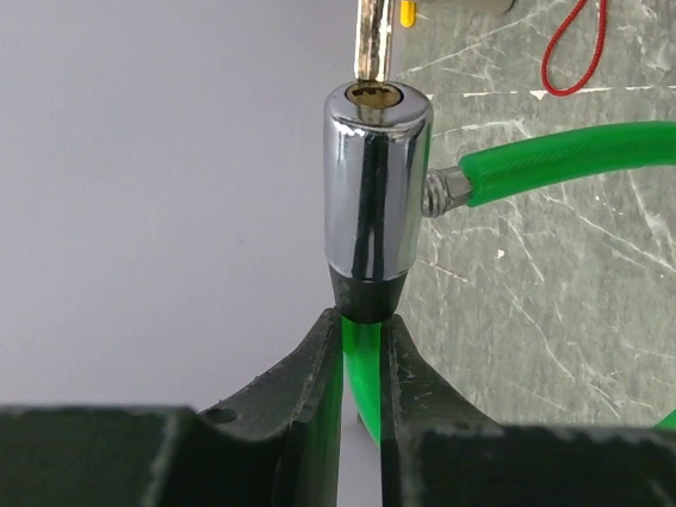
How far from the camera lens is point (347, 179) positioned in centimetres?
10.1

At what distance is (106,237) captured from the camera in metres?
0.660

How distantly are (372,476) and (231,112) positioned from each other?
544 millimetres

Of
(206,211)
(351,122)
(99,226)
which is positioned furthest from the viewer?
(206,211)

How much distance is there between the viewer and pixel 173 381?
73.8 cm

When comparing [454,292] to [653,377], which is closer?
[653,377]

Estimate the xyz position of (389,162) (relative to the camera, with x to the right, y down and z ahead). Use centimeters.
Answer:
(1.0, -1.7, 9.8)

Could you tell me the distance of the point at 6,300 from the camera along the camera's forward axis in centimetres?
63.1

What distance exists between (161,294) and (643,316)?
571mm

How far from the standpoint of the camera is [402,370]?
0.317 feet

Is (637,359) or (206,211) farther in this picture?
(206,211)

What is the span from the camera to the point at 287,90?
71.1 cm

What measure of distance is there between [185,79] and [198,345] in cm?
35.4

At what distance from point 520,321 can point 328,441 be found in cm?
49.3

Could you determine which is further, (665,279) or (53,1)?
(53,1)

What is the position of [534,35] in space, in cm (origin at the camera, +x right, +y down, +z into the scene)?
(21.1, -23.4, 53.5)

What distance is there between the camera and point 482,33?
1.993ft

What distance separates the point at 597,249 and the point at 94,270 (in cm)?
57.9

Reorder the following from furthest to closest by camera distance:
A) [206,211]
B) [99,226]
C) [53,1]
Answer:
[206,211] → [99,226] → [53,1]

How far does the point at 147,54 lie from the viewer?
0.631 metres

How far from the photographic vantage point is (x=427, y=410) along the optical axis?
0.078m

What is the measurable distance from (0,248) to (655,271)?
0.683 metres

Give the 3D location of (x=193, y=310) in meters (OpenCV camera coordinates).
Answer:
(-0.196, 0.079, 0.728)
